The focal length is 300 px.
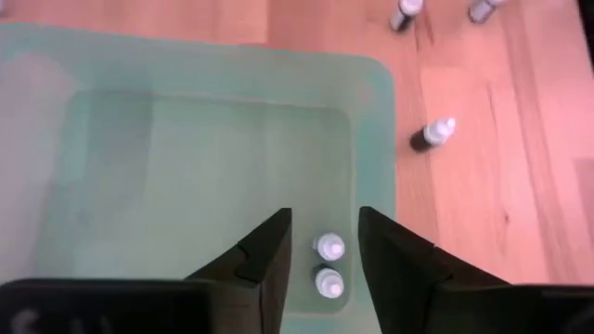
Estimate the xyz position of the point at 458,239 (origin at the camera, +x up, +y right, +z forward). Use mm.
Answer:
(-59, 135, 254)

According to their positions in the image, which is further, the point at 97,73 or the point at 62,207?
the point at 97,73

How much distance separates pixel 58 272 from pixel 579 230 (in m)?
0.430

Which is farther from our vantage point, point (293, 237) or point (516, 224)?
point (516, 224)

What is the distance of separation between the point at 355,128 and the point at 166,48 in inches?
7.00

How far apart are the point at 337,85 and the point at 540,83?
0.209 m

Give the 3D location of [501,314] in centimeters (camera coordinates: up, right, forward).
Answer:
(-1.9, 2.7, 4.0)

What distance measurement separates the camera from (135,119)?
24.3 centimetres

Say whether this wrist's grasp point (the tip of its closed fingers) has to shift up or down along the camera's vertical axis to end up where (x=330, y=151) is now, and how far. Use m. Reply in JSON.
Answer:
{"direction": "up", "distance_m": 0.035}

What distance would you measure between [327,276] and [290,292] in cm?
4.7

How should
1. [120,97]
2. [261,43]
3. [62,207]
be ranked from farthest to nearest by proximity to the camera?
1. [261,43]
2. [120,97]
3. [62,207]

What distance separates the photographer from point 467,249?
0.830 ft

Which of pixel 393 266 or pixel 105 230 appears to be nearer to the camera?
pixel 393 266

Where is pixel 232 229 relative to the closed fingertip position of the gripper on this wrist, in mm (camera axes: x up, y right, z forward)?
(-27, -63, 125)

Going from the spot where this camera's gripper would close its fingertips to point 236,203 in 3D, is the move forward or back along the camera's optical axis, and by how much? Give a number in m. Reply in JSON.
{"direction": "forward", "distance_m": 0.129}

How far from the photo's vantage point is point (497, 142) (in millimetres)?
277

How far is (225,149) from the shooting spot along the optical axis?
0.246m

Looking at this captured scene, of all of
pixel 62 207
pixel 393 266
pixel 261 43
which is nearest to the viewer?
pixel 393 266

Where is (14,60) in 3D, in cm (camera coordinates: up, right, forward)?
(8.9, -23.1, 24.1)

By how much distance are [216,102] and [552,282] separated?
32.6 centimetres

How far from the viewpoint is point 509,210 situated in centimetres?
26.5

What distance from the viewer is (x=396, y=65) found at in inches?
11.06

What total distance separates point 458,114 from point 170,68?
0.261m

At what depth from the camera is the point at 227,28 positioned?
0.269 metres

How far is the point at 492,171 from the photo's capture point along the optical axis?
0.887 ft

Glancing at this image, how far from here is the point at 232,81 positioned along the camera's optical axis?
259 mm

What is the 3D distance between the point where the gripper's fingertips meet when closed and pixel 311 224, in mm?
135
